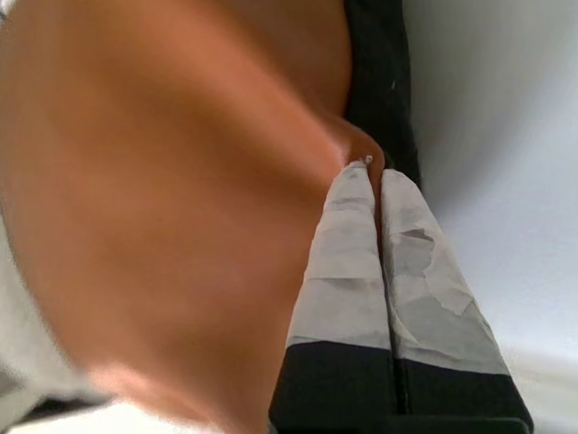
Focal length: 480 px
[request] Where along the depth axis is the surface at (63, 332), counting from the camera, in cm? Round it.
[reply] 22 centimetres
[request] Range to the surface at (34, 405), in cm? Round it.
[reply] 37 centimetres
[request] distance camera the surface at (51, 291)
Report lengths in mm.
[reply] 216 millimetres
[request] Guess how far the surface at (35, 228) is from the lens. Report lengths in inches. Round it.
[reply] 8 inches
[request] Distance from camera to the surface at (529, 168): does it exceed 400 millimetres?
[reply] Nope
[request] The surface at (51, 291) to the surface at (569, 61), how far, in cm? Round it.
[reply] 22 centimetres
